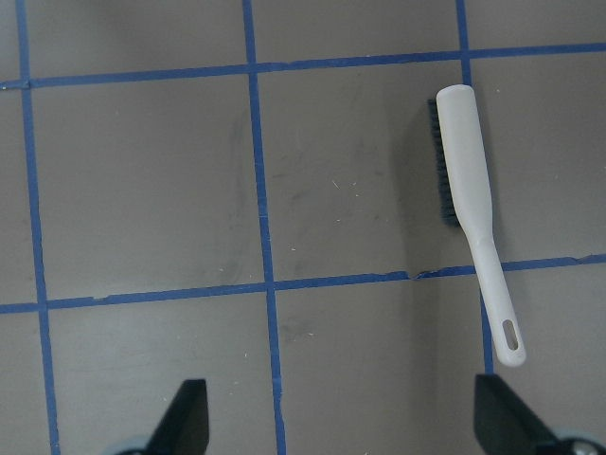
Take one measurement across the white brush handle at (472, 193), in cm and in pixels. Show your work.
Physical size ≈ 27.1 cm
Edges: (451, 86), (507, 365)
Size in pixels = √((507 - 451)² + (365 - 86)²) = 285 px
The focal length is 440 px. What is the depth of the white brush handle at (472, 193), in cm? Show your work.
Depth = focal length × physical size / size in pixels = 440 × 27.1 / 285 = 41.8 cm
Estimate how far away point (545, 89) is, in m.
0.488
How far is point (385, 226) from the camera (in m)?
0.485
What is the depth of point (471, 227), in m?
0.432
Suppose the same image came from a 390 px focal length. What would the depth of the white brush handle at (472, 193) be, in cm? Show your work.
Depth = focal length × physical size / size in pixels = 390 × 27.1 / 285 = 37.1 cm
